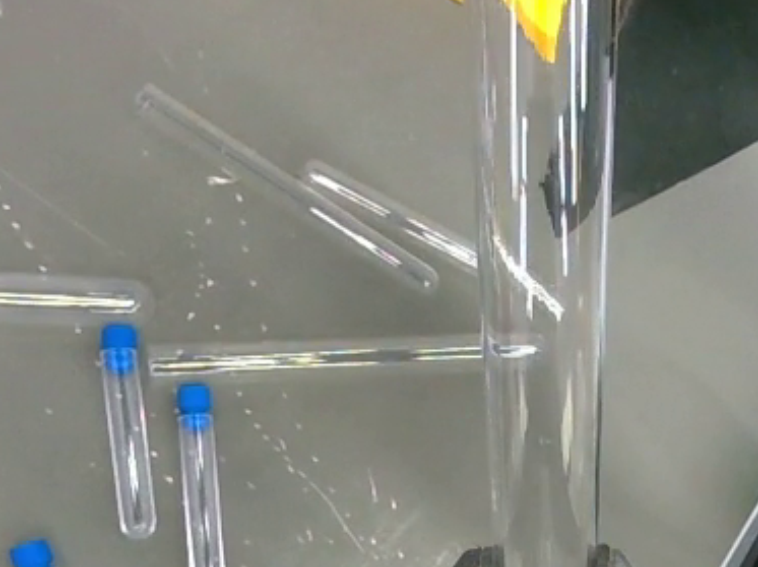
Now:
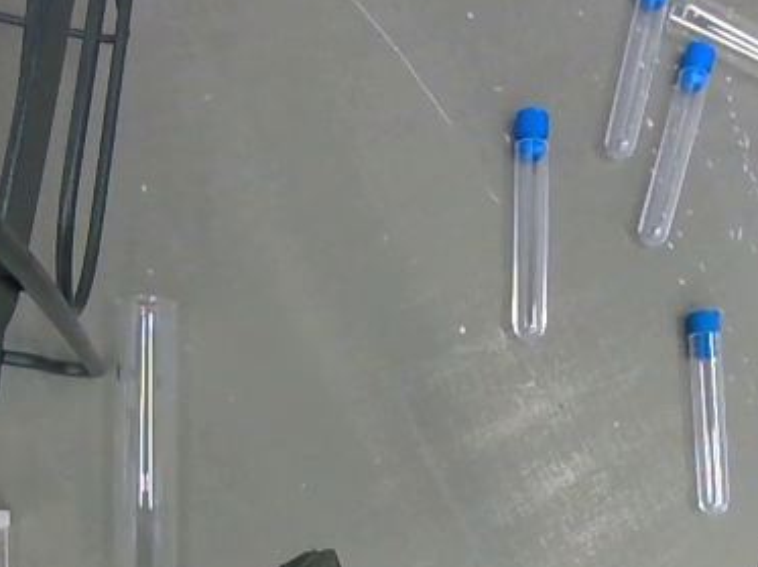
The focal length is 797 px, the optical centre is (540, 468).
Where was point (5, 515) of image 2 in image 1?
out of view
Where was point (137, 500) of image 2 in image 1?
out of view
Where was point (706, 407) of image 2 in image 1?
out of view
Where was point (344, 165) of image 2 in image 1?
out of view
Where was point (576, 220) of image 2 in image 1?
out of view
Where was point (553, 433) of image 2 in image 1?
out of view
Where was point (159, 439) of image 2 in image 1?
out of view
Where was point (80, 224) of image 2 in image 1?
out of view
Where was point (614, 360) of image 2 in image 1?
out of view
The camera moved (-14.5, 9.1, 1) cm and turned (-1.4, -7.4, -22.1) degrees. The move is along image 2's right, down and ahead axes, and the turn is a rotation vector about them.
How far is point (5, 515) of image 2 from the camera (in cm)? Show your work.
Match in image 1: out of view, so can't triangulate
Depth ≈ 24.8 cm
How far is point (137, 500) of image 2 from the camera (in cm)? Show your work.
Match in image 1: out of view, so can't triangulate
Depth ≈ 26.3 cm
